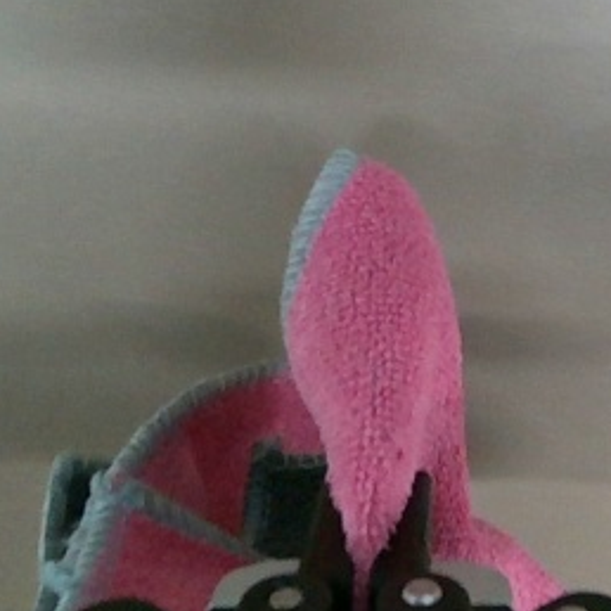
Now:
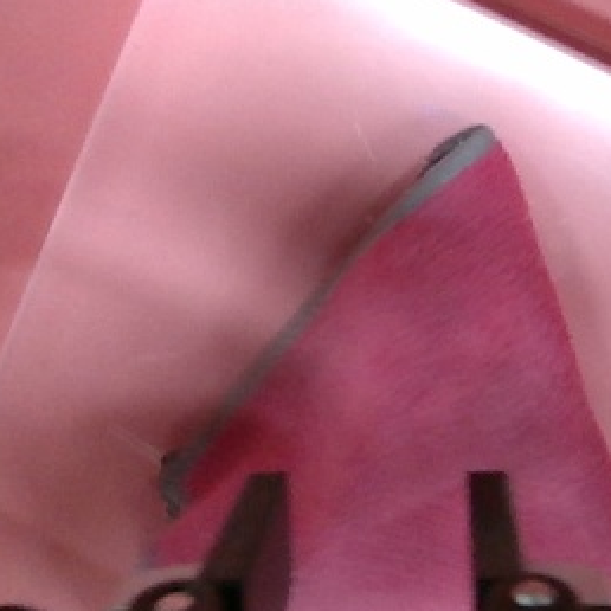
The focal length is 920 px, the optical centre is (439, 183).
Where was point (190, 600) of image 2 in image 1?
on the gripper
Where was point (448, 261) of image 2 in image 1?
out of view
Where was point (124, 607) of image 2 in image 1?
on the gripper
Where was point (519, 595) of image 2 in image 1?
on the gripper
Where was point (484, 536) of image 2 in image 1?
on the gripper
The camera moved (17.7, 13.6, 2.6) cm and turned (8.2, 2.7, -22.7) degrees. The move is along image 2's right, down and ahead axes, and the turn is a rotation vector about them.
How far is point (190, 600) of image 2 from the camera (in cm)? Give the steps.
Same point in image 1: it moves with the camera, so can't triangulate
Depth by eye: about 11.6 cm
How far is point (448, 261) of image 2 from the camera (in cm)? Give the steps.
Same point in image 1: out of view, so can't triangulate
Depth by eye: about 22.5 cm
